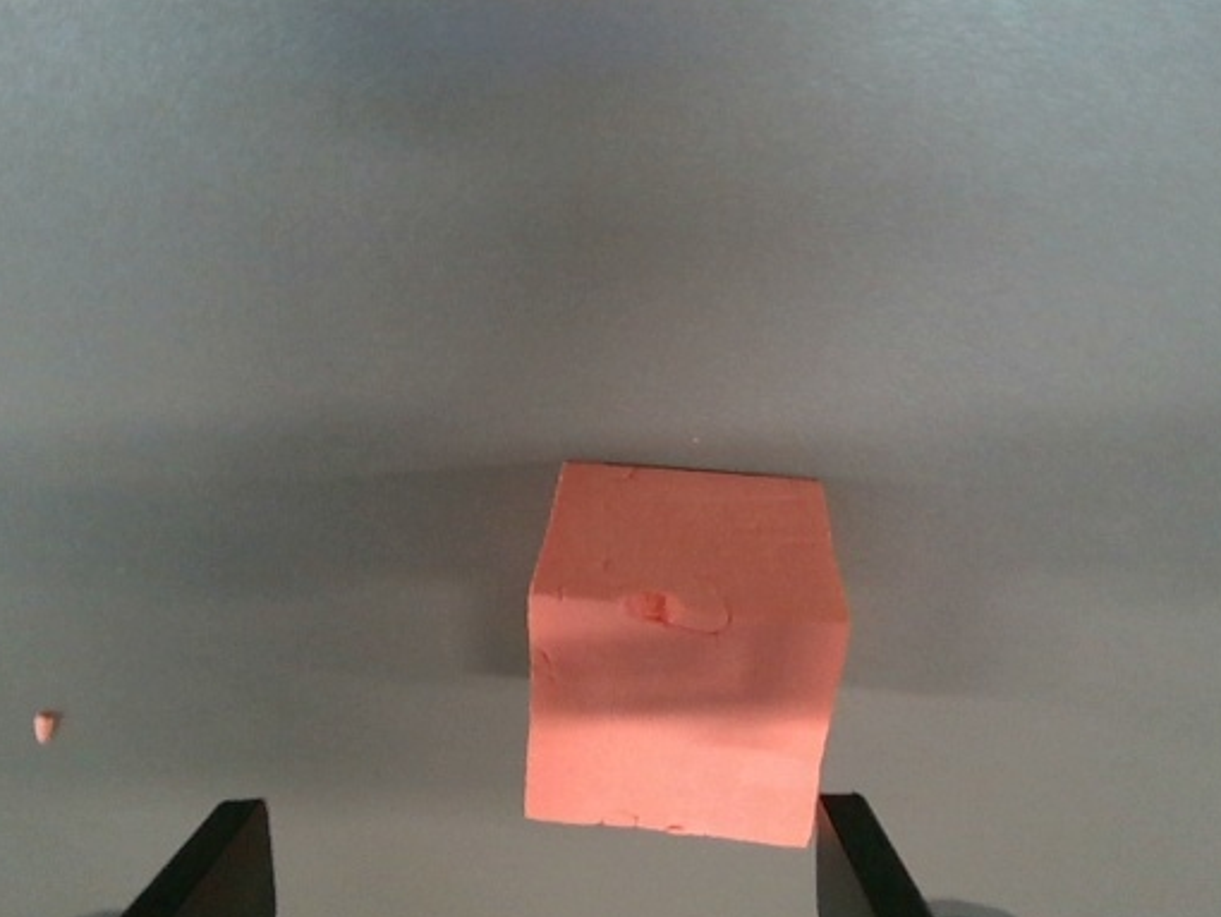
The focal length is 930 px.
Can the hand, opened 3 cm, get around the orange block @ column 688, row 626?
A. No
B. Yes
A.

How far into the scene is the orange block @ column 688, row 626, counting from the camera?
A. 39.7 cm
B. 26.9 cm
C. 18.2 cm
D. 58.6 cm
C.

